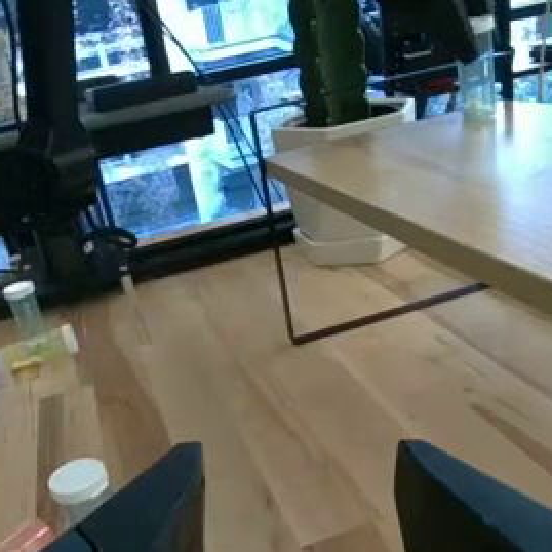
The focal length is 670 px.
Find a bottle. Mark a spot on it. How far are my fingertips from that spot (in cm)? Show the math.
Where the fingertips would meet: at (312, 468), depth ≈ 10.9 cm
Bottle: at (81, 483), depth ≈ 30.0 cm
Forward = object depth − fingertip depth = 30.0 − 10.9 = 19.1 cm
Right of the fingertips ≈ -8.6 cm
Down from the fingertips ≈ 4.0 cm
Distance = √(forward² + right² + down²) = √(19.1² + (-8.6)² + 4.0²) = 21.3 cm
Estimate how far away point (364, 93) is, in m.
0.619
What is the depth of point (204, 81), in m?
1.181
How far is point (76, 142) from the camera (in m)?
0.663
